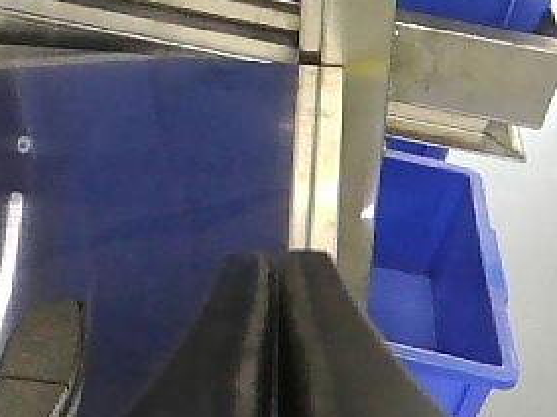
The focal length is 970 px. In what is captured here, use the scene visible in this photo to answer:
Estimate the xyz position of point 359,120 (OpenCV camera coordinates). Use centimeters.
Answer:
(5.8, -6.2, 69.3)

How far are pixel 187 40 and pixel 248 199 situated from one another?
19.5 centimetres

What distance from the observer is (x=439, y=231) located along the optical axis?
1.354 metres

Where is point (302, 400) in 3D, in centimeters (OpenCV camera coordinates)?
(0.2, 1.8, 9.6)

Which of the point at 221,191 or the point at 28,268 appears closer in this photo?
the point at 28,268

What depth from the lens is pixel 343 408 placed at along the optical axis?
0.088 metres

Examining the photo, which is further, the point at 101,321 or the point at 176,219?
the point at 176,219

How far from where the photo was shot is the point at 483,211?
4.122 feet

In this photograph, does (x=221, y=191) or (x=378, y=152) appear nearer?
(x=221, y=191)

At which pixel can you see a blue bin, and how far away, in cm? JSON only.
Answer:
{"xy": [439, 270], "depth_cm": 134.7}

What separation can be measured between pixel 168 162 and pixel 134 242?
72 mm

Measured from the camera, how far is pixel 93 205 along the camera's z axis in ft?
1.778

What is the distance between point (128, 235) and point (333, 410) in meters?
0.442

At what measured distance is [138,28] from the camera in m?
0.693

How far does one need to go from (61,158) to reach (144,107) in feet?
0.232

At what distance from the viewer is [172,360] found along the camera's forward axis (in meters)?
0.092

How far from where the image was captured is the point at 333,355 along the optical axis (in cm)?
9.3

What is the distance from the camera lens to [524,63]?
718 millimetres
